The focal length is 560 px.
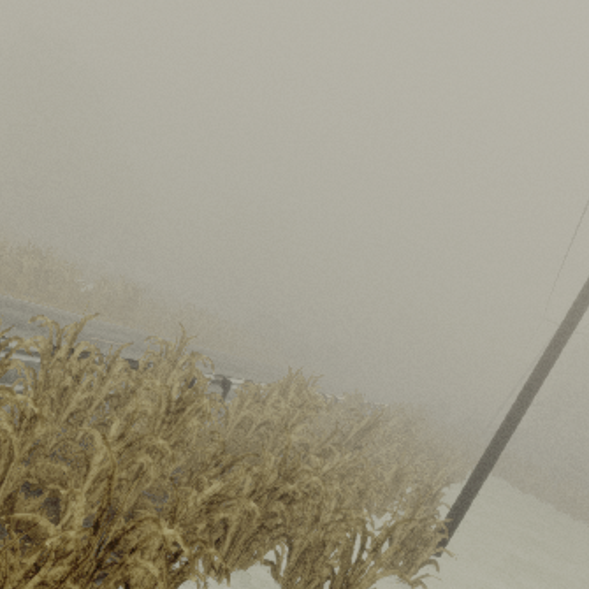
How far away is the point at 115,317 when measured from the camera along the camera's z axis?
24858mm

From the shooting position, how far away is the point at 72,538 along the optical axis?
283 centimetres

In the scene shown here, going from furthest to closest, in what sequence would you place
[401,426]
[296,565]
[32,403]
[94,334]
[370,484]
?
1. [401,426]
2. [94,334]
3. [370,484]
4. [296,565]
5. [32,403]

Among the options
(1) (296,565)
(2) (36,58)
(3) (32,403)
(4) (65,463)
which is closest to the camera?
(3) (32,403)

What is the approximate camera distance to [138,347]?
17364 mm

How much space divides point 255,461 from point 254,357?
3097 centimetres

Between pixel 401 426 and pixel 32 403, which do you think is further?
pixel 401 426

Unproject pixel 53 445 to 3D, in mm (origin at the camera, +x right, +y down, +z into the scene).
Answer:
(-2876, 1789, 6153)

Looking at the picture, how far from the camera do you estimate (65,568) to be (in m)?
2.87

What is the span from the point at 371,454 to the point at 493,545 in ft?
16.9

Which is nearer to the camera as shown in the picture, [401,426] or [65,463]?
[65,463]

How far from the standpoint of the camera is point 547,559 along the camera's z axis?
19.8 m

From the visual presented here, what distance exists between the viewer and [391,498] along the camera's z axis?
12220 mm

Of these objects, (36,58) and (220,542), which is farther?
(36,58)

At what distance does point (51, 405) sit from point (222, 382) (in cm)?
823
